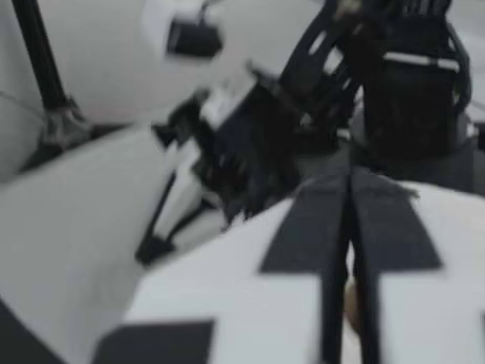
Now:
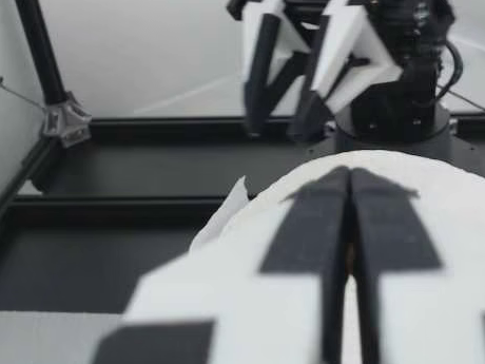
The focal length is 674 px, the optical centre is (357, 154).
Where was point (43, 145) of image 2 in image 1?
[42, 153]
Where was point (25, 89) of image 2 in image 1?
[24, 95]
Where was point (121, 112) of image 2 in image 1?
[125, 119]
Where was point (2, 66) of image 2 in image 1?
out of view
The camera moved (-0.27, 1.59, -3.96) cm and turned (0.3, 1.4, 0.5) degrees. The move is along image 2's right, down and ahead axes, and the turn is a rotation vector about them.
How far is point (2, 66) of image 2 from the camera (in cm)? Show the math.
Same point in image 1: out of view, so can't triangulate
Estimated depth ≈ 64.7 cm
